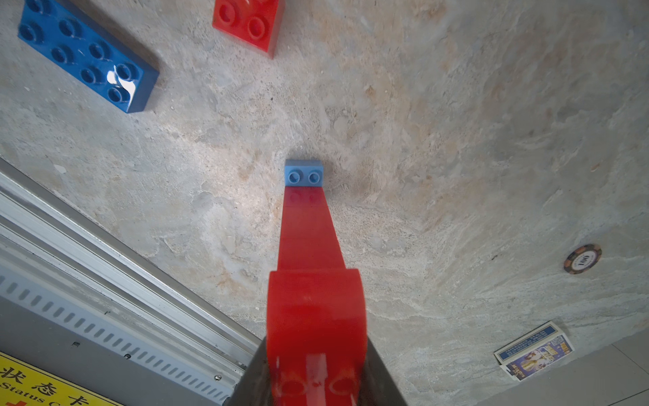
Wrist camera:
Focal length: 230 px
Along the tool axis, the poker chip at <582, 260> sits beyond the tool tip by 165 millimeters.
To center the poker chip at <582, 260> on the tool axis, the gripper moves 324 millimeters right and 82 millimeters down.
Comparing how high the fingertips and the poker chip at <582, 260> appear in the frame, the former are lower.
